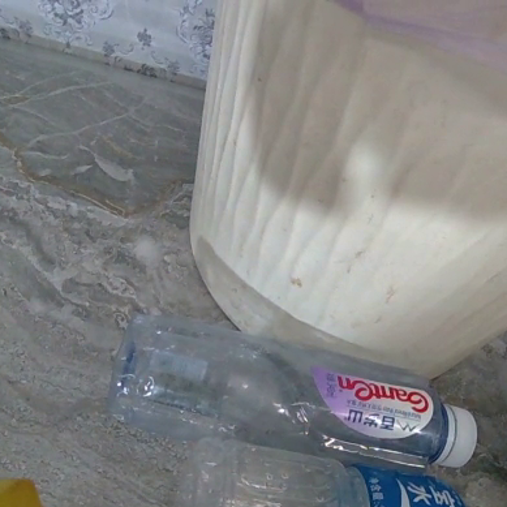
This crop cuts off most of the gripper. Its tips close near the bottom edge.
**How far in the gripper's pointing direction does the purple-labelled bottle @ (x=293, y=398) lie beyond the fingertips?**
Something like 12.4 centimeters.

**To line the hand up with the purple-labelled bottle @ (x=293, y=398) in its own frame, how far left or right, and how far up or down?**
It's 0.1 centimeters right and 6.3 centimeters down.

